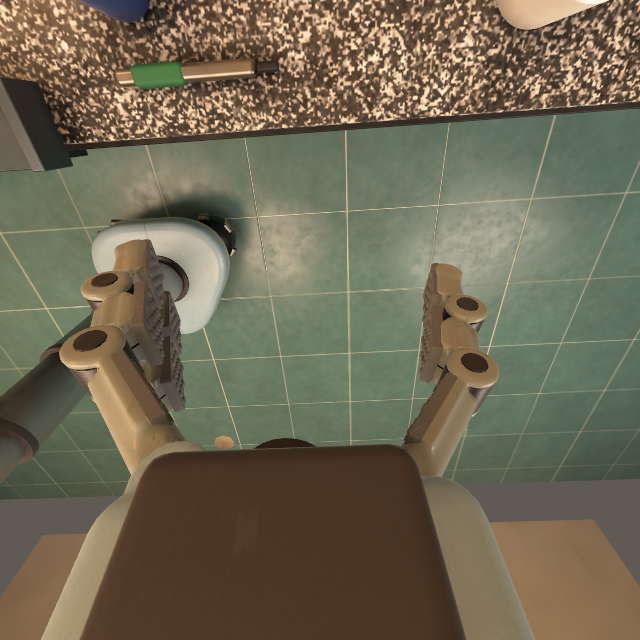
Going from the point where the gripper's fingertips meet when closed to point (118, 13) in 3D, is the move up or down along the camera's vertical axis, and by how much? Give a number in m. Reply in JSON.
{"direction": "up", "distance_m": 0.286}

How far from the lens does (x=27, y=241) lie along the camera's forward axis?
1391 millimetres

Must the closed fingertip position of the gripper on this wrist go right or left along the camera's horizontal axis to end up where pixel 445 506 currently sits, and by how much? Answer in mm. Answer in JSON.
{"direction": "right", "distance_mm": 30}

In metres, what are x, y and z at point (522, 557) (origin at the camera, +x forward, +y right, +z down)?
(2.487, 1.612, 1.891)

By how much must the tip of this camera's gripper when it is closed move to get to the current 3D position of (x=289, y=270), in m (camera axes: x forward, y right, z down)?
(1.317, -0.133, -0.214)

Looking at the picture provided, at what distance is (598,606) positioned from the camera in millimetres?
2218

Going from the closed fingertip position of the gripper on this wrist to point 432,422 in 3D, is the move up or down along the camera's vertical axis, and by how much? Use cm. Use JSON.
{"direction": "down", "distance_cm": 4.4}

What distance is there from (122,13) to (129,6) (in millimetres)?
11

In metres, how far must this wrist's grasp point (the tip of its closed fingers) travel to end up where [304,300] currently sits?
1.406

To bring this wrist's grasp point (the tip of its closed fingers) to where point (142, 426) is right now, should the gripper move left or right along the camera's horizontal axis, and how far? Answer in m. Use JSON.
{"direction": "left", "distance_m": 0.028}

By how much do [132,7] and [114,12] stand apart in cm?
1.9

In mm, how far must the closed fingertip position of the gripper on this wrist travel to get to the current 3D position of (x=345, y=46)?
355

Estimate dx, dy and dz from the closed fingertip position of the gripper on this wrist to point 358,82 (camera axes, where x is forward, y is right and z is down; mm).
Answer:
(222, 55, -261)

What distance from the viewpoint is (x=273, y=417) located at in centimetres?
200.4

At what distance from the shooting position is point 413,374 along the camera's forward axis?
71.08 inches

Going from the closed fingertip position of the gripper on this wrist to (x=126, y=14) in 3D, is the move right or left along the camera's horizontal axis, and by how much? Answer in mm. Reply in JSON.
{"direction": "left", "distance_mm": 187}

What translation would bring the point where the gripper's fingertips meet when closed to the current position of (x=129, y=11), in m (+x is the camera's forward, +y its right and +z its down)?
(0.170, -0.182, -0.292)

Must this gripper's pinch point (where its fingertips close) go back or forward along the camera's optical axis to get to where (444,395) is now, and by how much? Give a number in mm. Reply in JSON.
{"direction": "back", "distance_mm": 58}

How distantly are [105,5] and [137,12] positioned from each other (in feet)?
0.143

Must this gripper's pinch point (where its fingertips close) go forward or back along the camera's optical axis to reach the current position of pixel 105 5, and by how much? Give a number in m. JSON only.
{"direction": "forward", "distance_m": 0.145}
